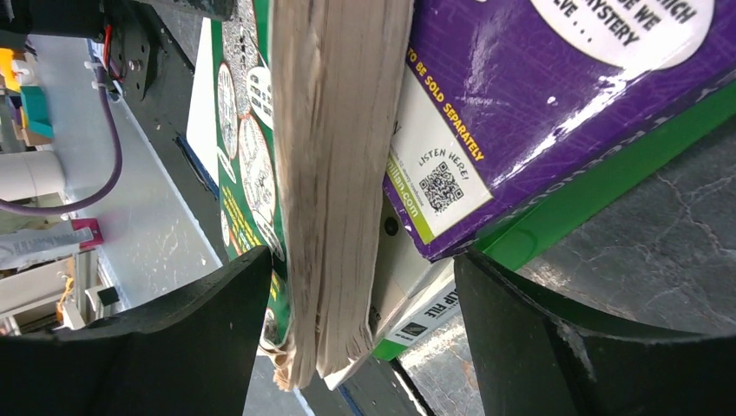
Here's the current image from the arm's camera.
On which side, left or right, of the fingers is the purple book at (545, 80)? Return JSON.
Answer: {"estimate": "right"}
